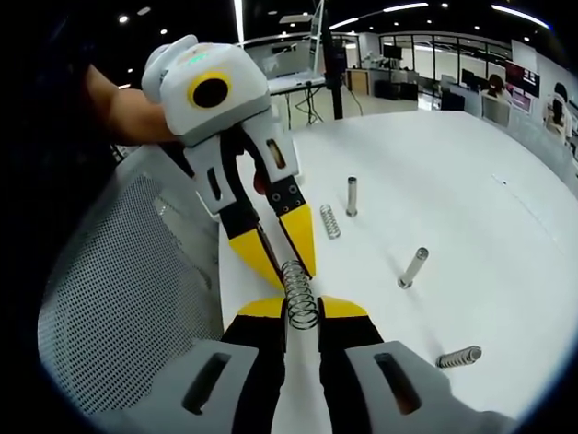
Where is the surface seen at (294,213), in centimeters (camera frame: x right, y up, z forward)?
(0.4, 0.2, 12.5)

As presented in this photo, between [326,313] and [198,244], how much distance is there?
248 millimetres

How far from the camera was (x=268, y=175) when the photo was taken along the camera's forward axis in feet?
0.433

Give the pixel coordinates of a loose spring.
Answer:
[331,222]

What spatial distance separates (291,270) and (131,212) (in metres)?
0.212

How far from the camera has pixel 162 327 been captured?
157 mm

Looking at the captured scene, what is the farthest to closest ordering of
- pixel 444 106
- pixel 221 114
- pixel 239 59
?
pixel 444 106 > pixel 221 114 > pixel 239 59

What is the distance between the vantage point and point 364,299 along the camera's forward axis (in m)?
0.175

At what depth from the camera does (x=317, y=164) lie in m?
0.377

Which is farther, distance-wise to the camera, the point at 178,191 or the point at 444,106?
the point at 444,106

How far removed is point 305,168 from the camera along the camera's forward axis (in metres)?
0.375

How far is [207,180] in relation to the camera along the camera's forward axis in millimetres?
132

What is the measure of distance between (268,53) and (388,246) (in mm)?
5316

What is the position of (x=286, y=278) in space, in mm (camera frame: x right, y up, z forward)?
(-2, -41, 126)

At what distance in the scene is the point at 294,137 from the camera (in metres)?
0.510

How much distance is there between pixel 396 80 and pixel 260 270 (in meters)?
5.321

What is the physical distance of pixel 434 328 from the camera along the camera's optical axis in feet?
0.420
